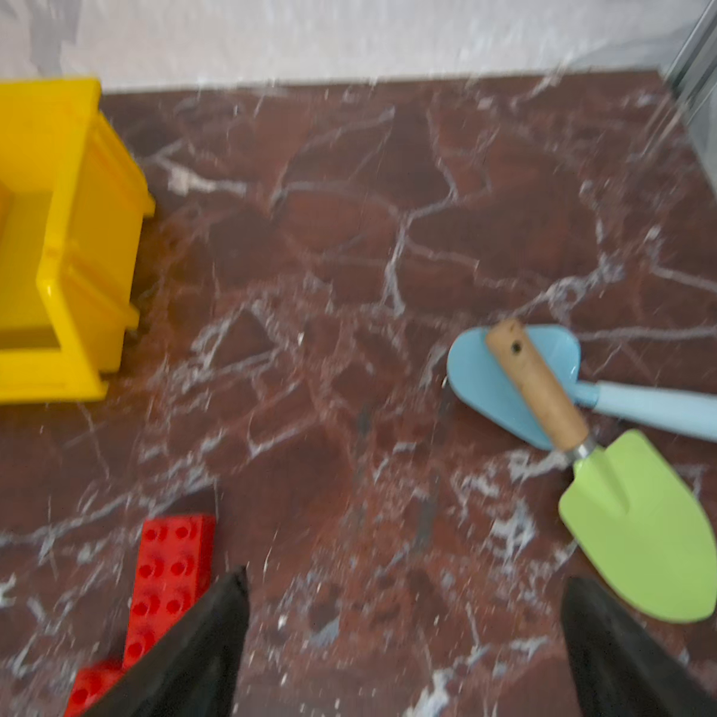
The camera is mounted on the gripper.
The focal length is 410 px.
**Question:** Would pushing the long red lego located at [174, 570] to the right, as seen from the camera, move it toward the green trowel located at [642, 528]? Return JSON.
**Answer:** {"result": "yes"}

**Question:** If the blue trowel located at [487, 380] tows the long red lego located at [174, 570] behind it, which way is the pair heading in the image, right or left? Return JSON.
**Answer:** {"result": "right"}

**Question:** Which vertical line of a 3x3 composition grid lies closer to the green trowel located at [642, 528]: left or right? Return JSON.
**Answer:** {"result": "right"}

**Question:** Trimming one side off the image so that the blue trowel located at [487, 380] stays in, which side goes, the left or right? Return JSON.
**Answer:** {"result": "left"}

